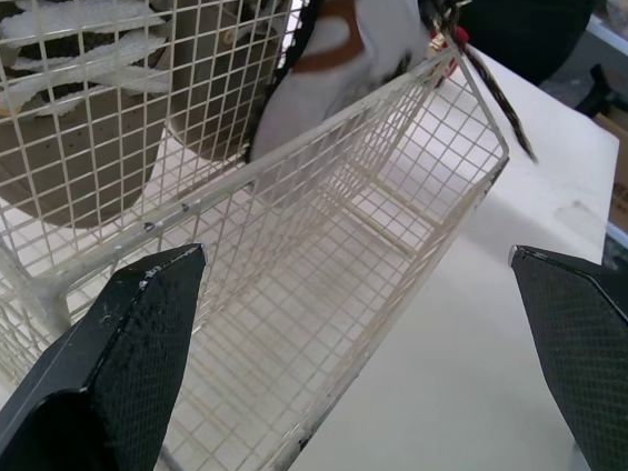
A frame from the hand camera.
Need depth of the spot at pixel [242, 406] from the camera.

roughly 9.0 in

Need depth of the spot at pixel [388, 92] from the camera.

roughly 8.1 in

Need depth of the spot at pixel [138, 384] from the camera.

roughly 2.6 in

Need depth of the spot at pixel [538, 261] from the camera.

roughly 3.5 in

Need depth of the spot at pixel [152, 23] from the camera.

roughly 6.5 in

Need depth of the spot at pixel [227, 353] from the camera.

roughly 9.6 in

